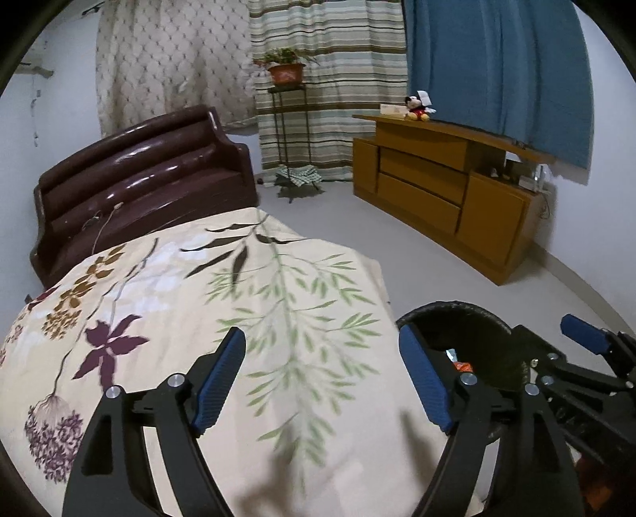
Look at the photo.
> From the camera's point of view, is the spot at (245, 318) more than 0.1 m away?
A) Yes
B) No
A
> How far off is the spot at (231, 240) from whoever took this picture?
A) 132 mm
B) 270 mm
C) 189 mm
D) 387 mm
D
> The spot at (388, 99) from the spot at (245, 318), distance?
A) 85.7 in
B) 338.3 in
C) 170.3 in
A
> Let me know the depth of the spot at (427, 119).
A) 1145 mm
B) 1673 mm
A
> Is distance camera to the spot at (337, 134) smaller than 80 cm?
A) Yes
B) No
B
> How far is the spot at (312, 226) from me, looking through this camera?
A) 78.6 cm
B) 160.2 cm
B
